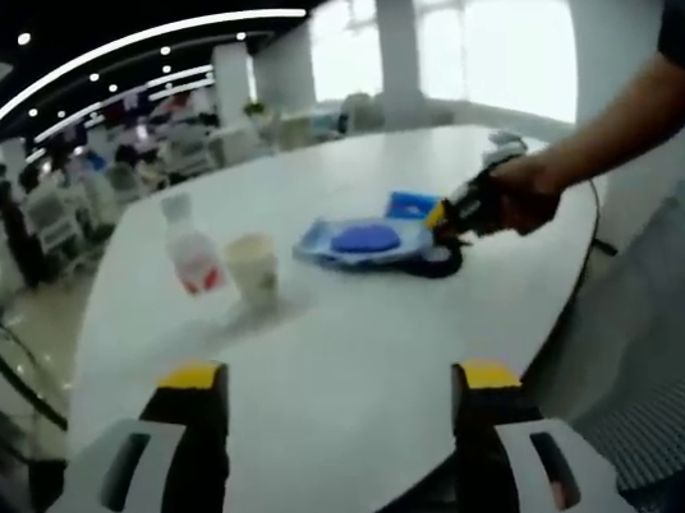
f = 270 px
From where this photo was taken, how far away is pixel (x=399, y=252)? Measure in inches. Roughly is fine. Approx. 15 in.
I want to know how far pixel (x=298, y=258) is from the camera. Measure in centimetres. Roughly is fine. Approx. 44 cm.
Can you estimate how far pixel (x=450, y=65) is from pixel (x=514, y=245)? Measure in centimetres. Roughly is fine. Approx. 273 cm.
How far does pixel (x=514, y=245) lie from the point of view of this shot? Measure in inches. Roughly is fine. Approx. 16 in.
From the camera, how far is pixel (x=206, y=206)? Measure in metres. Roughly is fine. Approx. 0.68 m.
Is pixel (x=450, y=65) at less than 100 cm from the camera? Nope.
